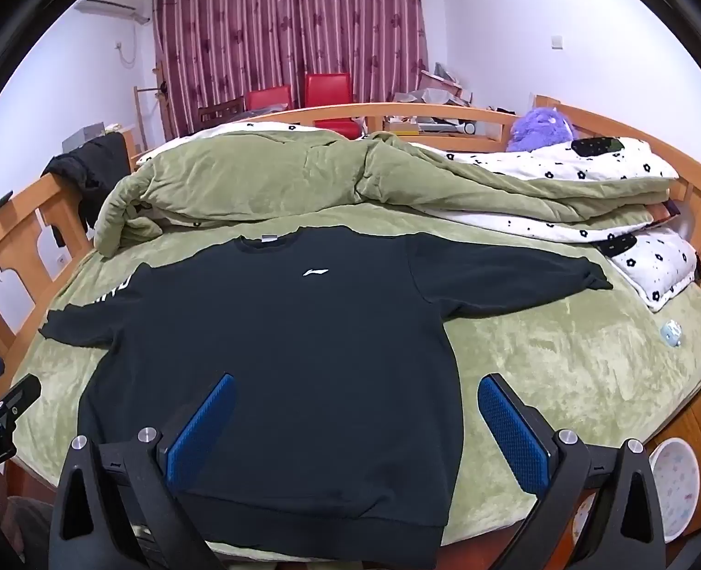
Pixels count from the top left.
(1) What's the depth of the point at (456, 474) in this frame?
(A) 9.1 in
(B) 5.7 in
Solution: (A)
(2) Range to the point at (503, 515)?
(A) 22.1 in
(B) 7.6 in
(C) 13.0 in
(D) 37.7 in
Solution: (B)
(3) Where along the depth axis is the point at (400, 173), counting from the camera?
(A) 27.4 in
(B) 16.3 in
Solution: (A)
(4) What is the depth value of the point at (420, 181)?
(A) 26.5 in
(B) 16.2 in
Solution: (A)
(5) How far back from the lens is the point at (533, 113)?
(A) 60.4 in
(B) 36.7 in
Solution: (B)
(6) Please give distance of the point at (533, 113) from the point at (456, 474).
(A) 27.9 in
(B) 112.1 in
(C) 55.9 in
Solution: (C)
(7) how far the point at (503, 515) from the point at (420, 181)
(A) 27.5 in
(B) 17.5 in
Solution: (A)
